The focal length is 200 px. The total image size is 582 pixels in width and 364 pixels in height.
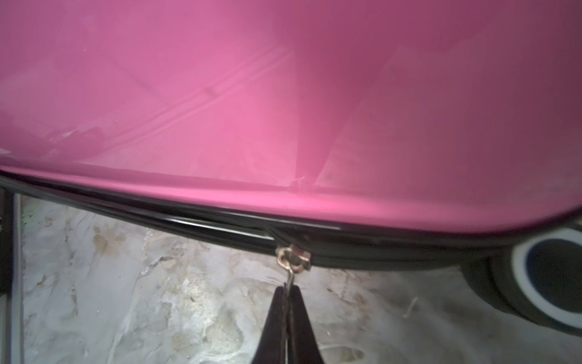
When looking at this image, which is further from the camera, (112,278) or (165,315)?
(112,278)

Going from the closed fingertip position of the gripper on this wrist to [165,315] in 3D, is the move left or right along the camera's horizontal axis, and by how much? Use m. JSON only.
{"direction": "left", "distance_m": 0.115}

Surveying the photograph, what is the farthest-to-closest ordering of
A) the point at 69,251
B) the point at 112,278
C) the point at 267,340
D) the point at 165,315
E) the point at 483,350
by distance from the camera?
the point at 69,251, the point at 112,278, the point at 165,315, the point at 483,350, the point at 267,340

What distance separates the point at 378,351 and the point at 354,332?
18 millimetres

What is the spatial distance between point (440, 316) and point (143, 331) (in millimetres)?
252

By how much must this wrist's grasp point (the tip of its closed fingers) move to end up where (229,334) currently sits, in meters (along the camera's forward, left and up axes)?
(0.078, 0.049, -0.071)

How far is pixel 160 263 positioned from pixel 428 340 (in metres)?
0.245

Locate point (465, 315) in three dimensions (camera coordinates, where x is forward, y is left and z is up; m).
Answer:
(0.146, -0.128, -0.090)

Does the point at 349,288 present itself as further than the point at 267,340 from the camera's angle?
Yes

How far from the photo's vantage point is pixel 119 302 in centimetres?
20.7

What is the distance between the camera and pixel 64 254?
248mm

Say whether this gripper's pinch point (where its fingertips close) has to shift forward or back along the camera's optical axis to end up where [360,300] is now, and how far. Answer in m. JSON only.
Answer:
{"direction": "forward", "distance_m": 0.068}

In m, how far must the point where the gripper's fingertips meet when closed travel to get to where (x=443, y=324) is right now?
0.132

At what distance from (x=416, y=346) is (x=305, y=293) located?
8.4cm

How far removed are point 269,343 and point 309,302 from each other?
119 mm

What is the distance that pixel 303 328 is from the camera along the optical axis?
6.9 cm

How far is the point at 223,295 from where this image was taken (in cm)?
18.7

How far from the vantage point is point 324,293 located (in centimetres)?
17.0

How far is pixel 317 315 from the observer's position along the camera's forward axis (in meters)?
0.165

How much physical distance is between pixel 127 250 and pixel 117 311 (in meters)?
0.057

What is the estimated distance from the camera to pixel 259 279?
18.6 centimetres

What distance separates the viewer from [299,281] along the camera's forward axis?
178 millimetres

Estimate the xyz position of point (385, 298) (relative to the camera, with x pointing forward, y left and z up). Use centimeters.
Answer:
(16.0, -7.8, -8.7)

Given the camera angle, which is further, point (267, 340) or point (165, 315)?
point (165, 315)

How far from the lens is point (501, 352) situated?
0.135m

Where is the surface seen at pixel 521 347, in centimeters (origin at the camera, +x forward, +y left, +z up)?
(13.4, -15.4, -10.2)

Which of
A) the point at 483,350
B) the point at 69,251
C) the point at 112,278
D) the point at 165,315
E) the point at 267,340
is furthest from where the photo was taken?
the point at 69,251
